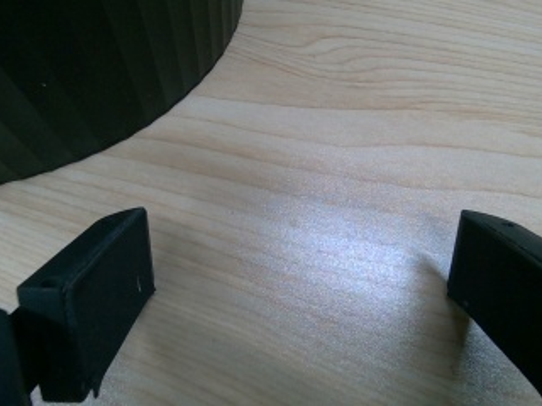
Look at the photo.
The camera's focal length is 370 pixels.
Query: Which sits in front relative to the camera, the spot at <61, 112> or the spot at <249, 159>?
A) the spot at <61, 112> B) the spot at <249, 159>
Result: A
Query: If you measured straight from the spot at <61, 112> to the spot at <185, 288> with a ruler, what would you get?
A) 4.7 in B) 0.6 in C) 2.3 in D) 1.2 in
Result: C
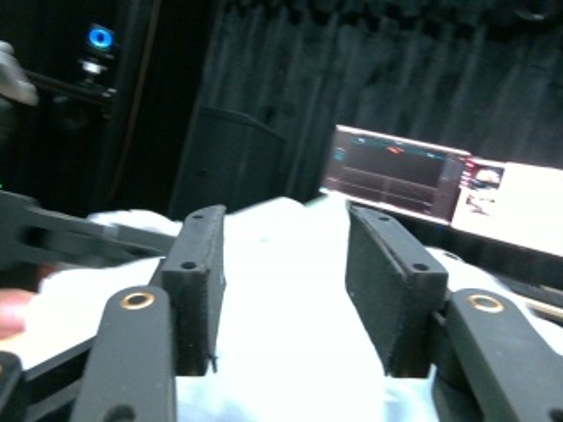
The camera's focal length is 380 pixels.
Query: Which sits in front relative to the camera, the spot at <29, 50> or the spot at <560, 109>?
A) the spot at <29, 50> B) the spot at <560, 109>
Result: A
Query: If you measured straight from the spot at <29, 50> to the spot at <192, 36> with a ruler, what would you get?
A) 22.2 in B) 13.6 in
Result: A
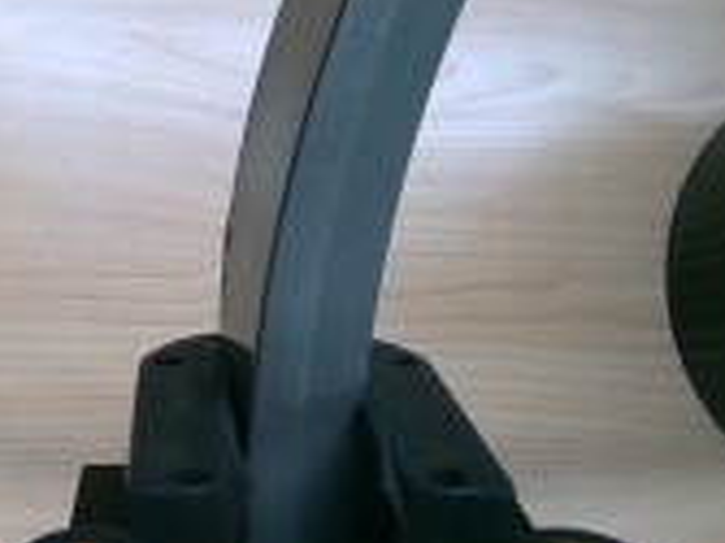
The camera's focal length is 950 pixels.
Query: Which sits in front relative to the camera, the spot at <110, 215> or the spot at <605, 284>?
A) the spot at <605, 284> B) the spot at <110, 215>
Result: B
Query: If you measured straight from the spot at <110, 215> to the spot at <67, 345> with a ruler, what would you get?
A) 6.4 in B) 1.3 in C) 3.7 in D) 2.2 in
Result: D
